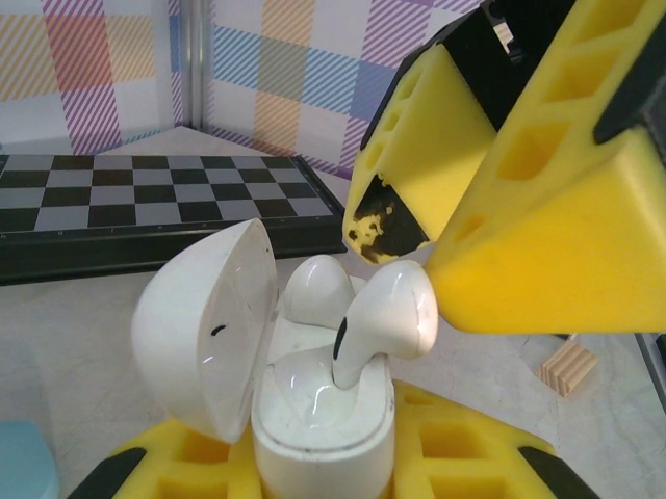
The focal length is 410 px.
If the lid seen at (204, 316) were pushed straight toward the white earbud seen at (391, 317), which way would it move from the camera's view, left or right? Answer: right
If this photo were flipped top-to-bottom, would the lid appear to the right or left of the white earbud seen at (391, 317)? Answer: left
